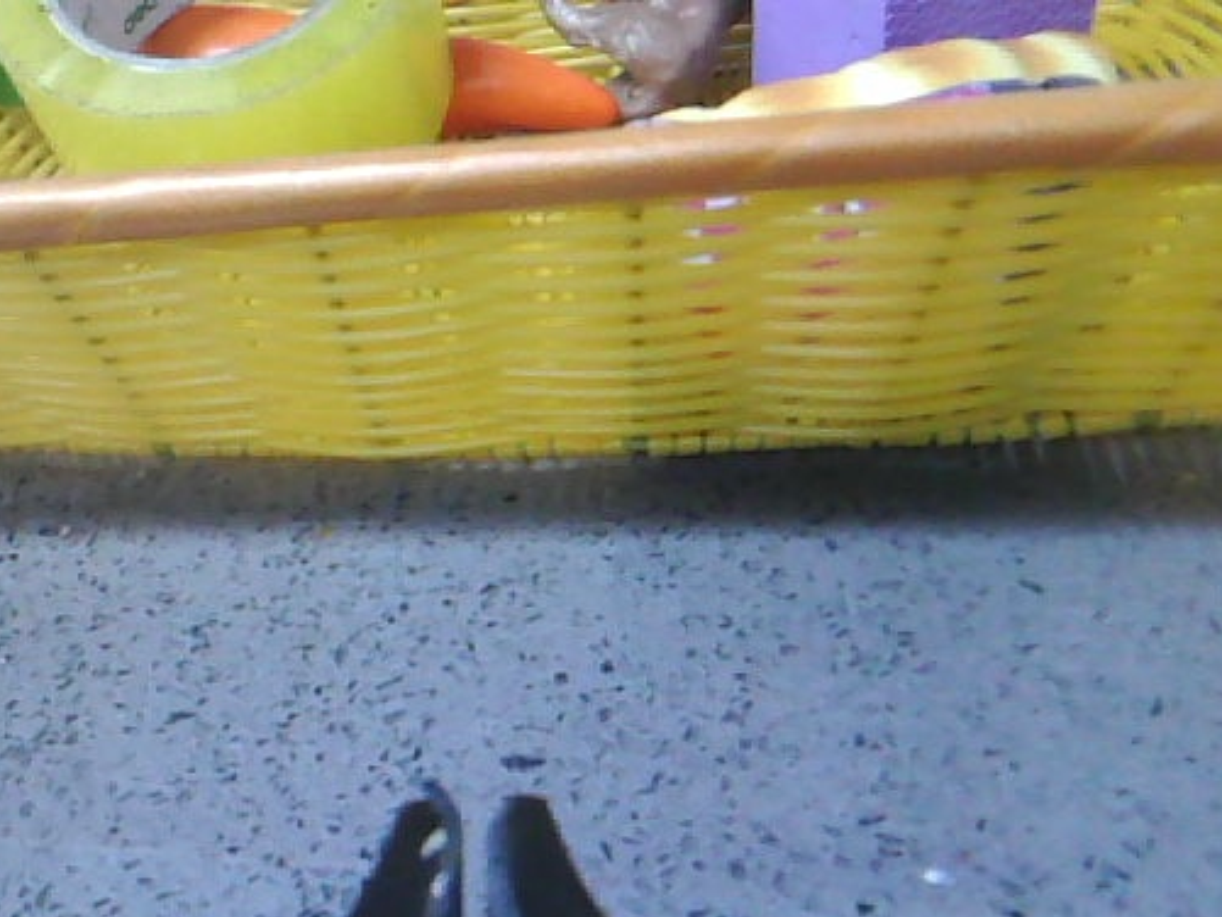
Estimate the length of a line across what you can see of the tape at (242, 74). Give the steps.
Real span ≈ 10.7 cm
Opposite edges: (15, 86), (452, 86)
Span in the image = 452 - 15 = 437 px
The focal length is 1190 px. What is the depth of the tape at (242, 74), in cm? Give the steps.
Distance from the camera = focal length × real span / span in the image = 1190 × 10.7 / 437 = 29.1 cm
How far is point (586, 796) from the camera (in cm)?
17.0
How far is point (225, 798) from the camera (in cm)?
17.7
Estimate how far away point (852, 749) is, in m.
0.17
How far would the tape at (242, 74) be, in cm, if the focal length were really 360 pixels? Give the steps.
Distance from the camera = focal length × real span / span in the image = 360 × 10.7 / 437 = 8.8 cm
